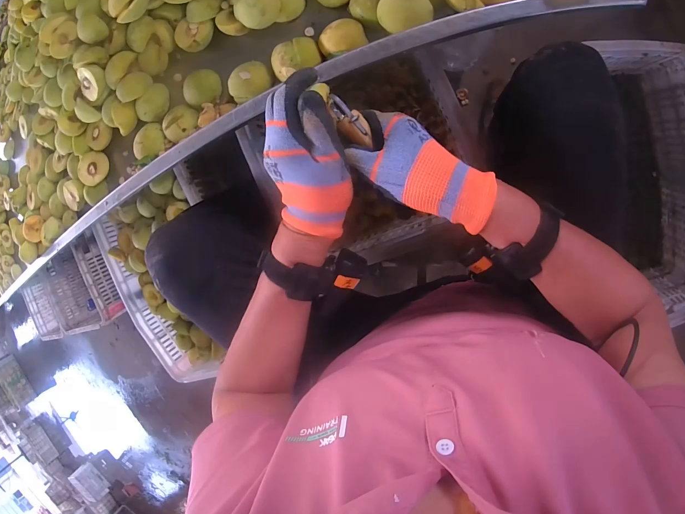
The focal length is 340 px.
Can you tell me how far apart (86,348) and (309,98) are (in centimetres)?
196.9

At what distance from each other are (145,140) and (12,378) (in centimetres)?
388.1

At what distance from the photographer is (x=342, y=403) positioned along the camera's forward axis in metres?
0.233

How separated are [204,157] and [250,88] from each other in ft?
1.071

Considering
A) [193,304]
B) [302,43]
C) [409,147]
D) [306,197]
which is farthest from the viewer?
[193,304]

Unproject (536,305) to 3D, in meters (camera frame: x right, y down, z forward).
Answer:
(0.210, 0.051, 0.319)

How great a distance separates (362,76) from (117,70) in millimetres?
493

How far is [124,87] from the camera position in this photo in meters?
0.379

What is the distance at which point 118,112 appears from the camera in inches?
15.71

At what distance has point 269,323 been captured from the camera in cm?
33.1

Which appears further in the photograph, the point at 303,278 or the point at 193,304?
the point at 193,304

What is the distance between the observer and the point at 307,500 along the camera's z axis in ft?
0.565

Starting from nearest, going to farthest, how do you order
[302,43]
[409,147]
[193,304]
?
1. [409,147]
2. [302,43]
3. [193,304]

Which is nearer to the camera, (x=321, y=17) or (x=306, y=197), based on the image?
(x=306, y=197)

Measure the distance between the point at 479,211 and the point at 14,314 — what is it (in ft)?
11.162

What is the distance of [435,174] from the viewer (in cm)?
24.8

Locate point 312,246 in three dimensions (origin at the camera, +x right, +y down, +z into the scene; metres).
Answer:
(-0.027, -0.010, 0.314)

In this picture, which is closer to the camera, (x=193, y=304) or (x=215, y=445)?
(x=215, y=445)

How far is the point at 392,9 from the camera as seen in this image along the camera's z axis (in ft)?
0.927

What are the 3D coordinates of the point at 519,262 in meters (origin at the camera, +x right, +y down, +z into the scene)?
(0.150, 0.005, 0.260)

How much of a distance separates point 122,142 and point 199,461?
0.515 m

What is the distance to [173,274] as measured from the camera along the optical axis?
0.358 m

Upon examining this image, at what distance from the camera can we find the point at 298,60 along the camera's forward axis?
334mm
